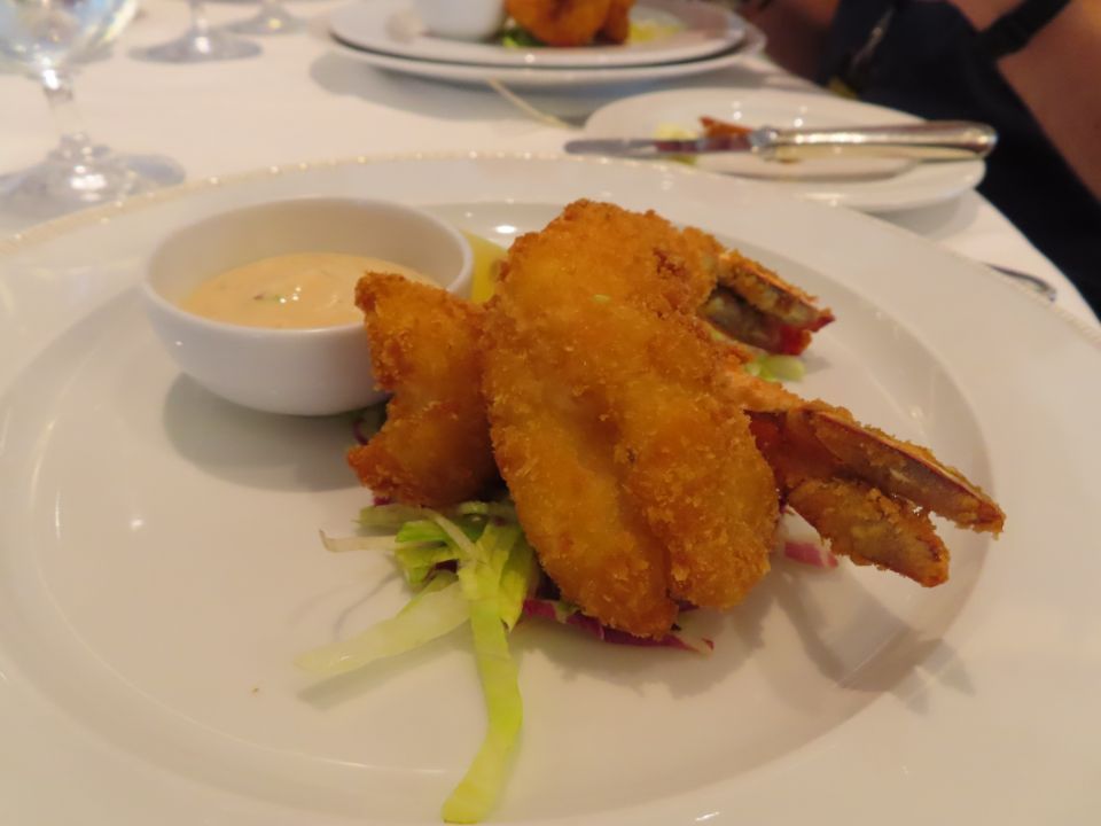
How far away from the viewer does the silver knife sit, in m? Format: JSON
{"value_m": 0.466}

